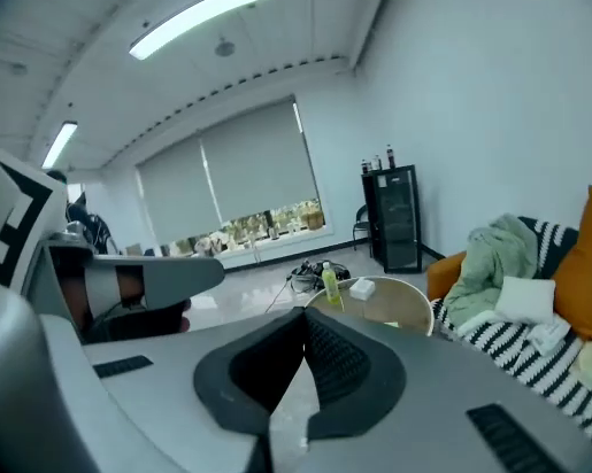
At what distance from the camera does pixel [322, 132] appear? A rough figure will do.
231cm
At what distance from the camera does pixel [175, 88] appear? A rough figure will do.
171cm
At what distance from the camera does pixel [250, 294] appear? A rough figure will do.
209cm
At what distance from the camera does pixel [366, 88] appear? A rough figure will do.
195cm
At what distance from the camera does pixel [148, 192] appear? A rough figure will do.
291cm
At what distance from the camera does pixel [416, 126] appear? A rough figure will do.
129cm
